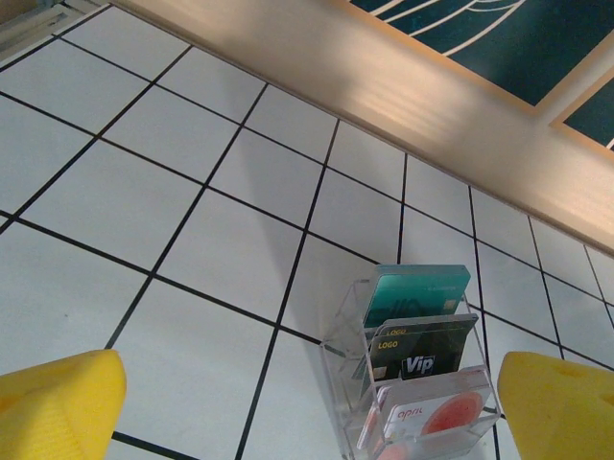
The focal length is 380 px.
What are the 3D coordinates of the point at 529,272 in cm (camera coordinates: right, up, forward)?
(26.9, -4.9, 45.2)

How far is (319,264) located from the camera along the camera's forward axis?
13.28 inches

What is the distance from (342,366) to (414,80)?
366 mm

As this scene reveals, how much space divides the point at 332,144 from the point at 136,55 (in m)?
0.235

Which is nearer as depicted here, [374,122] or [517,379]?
[517,379]

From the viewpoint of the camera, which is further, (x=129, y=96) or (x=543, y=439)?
(x=129, y=96)

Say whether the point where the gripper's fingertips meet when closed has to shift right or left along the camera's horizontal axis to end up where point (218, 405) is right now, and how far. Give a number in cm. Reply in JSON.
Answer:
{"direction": "left", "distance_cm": 5.7}

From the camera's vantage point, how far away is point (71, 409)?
74mm

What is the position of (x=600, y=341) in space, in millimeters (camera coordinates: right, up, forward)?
(336, -125, 428)

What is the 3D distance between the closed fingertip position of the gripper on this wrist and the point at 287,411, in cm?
18.3

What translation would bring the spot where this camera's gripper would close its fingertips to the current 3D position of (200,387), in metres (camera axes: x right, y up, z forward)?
(-0.069, -0.066, 0.149)

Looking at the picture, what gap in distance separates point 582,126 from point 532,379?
51.0 centimetres

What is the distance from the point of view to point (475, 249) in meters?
0.437

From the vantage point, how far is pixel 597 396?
0.227 ft

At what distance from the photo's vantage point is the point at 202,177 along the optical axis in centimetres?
34.3

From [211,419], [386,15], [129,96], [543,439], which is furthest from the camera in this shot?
[386,15]

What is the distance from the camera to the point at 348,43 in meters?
0.453

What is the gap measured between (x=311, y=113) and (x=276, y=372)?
1.041 feet

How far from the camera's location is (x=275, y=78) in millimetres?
501

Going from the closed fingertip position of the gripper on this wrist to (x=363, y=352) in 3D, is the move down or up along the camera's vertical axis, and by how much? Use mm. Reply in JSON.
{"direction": "down", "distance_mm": 43}

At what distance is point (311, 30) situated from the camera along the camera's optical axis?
0.451 m

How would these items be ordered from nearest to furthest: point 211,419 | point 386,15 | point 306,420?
1. point 211,419
2. point 306,420
3. point 386,15

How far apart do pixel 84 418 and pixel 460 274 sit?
0.262 m

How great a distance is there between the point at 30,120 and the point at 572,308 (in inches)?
23.10

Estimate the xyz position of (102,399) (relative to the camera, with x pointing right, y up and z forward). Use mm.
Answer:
(-46, -38, 85)

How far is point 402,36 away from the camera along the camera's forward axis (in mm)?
437

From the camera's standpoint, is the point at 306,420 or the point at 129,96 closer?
the point at 306,420
